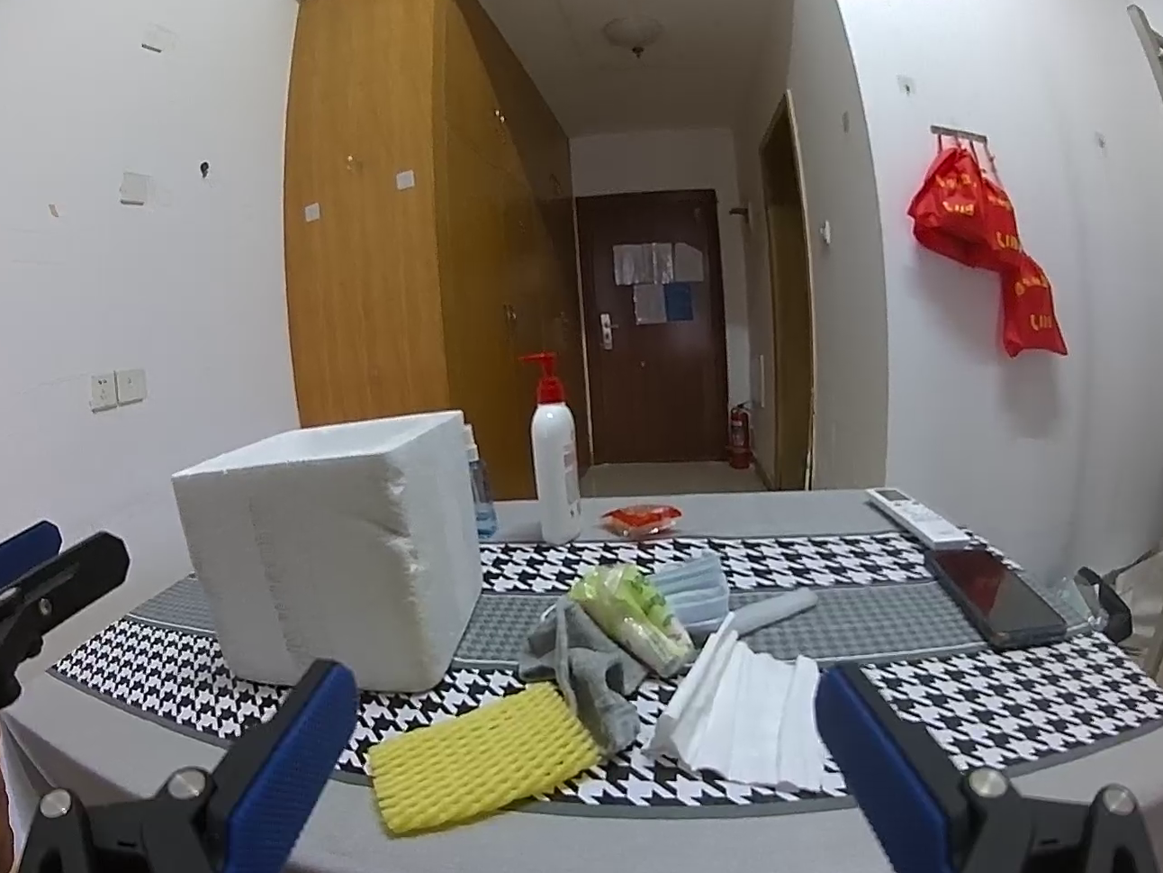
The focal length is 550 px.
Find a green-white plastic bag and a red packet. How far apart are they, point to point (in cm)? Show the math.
Green-white plastic bag: at (630, 614), depth ≈ 34.7 cm
Red packet: at (641, 518), depth ≈ 58.2 cm
Gap across the image ≈ 6.4 cm
Depth gap = 58.2 - 34.7 = 23.5 cm
Straight-line distance = √(gap across the image² + depth gap²) = √(6.4² + 23.5²) = 24.4 cm
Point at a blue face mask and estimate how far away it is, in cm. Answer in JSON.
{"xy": [698, 587], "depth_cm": 37.5}
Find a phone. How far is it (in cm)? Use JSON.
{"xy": [995, 596], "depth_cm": 35.2}
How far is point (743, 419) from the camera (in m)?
3.792
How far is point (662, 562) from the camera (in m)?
0.521
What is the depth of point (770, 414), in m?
3.063
